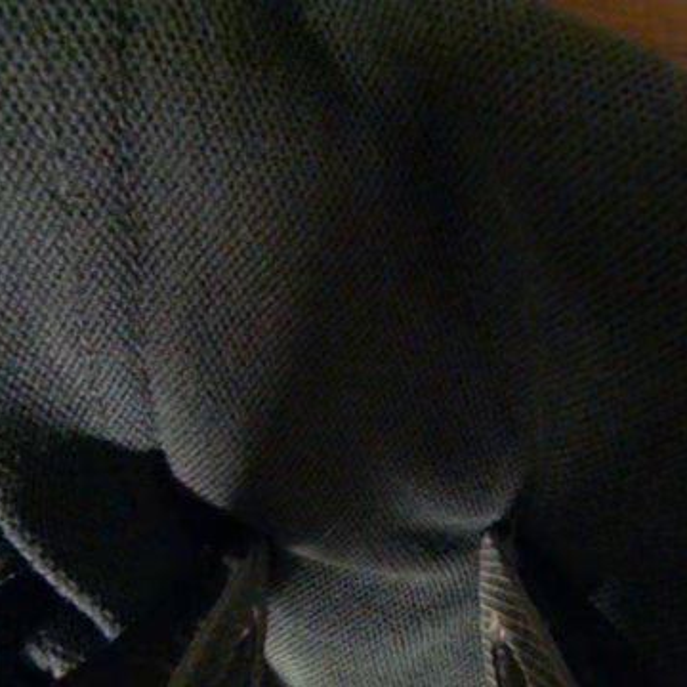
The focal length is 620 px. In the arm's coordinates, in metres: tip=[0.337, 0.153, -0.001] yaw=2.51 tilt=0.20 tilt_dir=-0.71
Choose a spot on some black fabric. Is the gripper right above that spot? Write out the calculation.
Black fabric: at (365, 275)
Where the gripper would land: (376, 568)
Offset right in the picture ≈ -0.001 m
Offset up in the picture ≈ 0.047 m
Picture right, in the arm's axes = (cos(yaw), sin(yaw)) = (cos(2.51), sin(2.51)) = (-0.807, 0.590)
Picture up, in the arm's axes = (-sin(yaw), cos(yaw)) = (-0.590, -0.807)
Move = offset right × picture right + offset up × picture up = -0.001 × (-0.807, 0.590) + 0.047 × (-0.590, -0.807) = (-0.027, -0.039) m
Goal = tip + move = (0.337, 0.153) + (-0.027, -0.039) = (0.310, 0.114) m
Distance to move = √((-0.027)² + (-0.039)²) = 0.047 m
Lined up (within 0.02 m)? 0.047 ≥ 0.02, so no
